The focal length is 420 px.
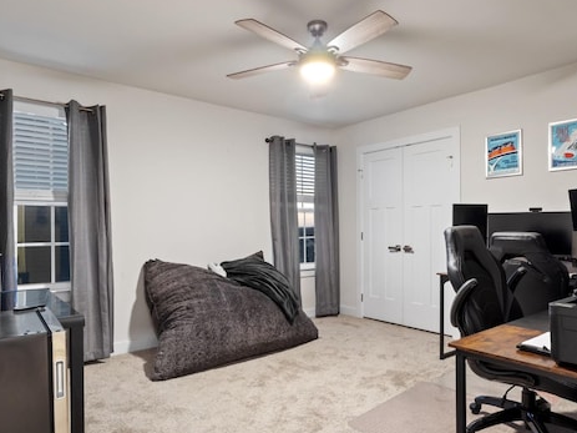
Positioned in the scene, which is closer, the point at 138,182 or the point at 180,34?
the point at 180,34

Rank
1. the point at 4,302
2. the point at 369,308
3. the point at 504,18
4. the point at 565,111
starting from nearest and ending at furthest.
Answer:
the point at 4,302, the point at 504,18, the point at 565,111, the point at 369,308

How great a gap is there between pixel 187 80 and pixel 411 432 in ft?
10.9

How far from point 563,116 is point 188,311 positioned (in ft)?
11.8

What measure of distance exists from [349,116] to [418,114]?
2.69 ft

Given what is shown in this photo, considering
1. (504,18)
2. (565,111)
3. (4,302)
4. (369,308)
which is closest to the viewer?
(4,302)

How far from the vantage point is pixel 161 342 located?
336cm

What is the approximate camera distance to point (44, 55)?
3.30m

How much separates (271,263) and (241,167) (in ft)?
3.75

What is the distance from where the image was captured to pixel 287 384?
10.0 ft

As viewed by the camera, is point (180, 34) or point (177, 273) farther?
point (177, 273)

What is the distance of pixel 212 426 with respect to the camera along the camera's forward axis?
245 cm

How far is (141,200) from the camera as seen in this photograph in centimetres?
406

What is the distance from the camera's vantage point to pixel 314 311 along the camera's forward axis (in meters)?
5.28

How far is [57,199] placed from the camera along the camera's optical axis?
12.1 feet

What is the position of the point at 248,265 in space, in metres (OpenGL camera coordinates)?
(-0.41, -0.51, -4.32)

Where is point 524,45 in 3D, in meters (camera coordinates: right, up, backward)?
(1.75, 1.27, -3.05)

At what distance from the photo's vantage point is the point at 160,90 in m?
4.14

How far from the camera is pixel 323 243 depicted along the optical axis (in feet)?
17.5

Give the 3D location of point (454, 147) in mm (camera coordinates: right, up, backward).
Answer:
(1729, 710, -4279)

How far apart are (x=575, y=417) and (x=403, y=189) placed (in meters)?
2.87

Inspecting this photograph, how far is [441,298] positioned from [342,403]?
1489mm

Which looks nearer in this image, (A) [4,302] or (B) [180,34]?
(A) [4,302]
